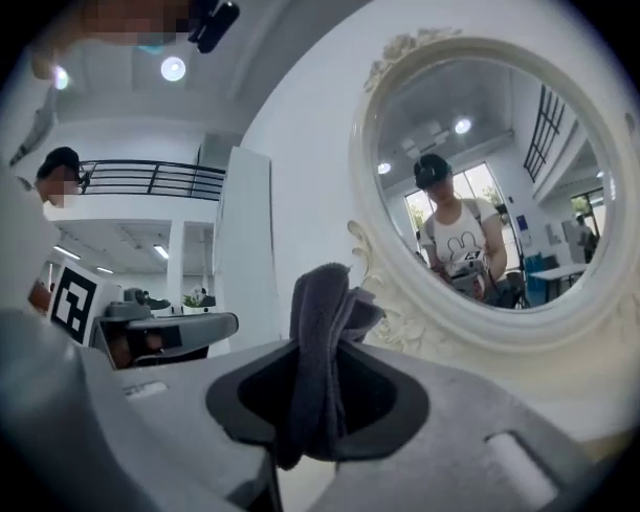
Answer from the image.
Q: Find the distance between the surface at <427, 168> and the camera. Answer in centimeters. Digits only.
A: 26.5
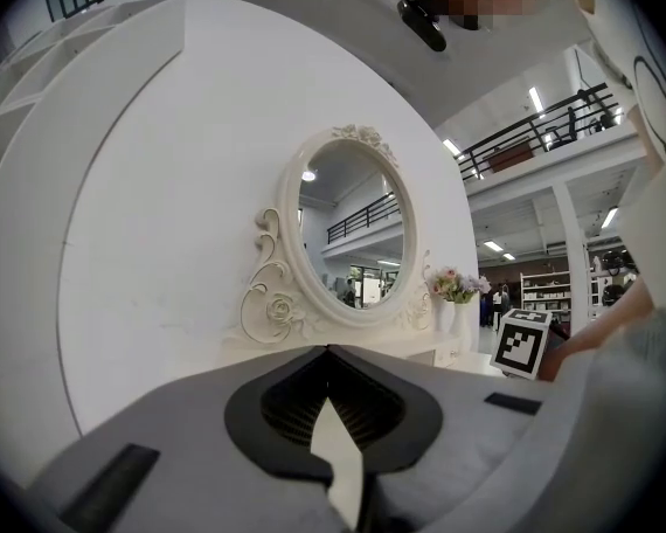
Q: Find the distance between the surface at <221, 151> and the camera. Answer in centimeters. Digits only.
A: 36.8
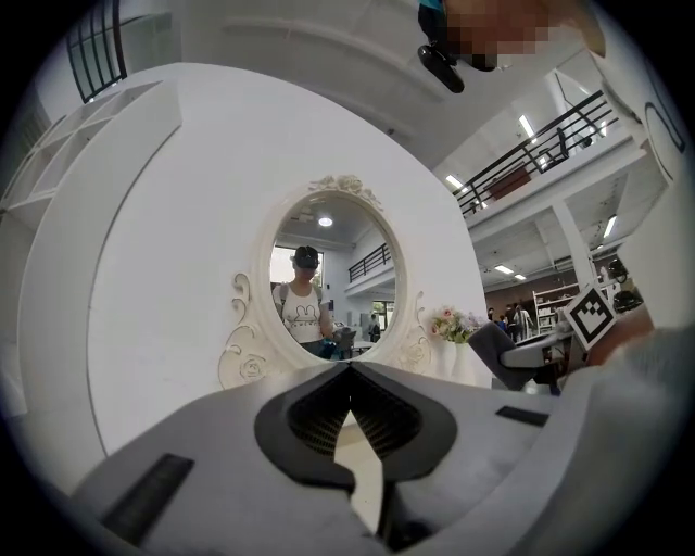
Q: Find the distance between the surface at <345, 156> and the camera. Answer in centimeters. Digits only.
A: 69.2
